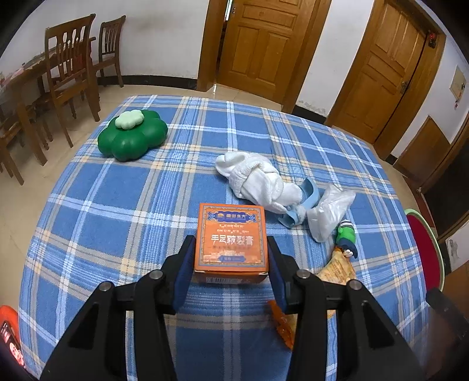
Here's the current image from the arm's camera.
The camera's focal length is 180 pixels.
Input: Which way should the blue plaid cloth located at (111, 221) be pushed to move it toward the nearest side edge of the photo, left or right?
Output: Left
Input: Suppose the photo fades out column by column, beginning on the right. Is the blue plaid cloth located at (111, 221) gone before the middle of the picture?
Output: No
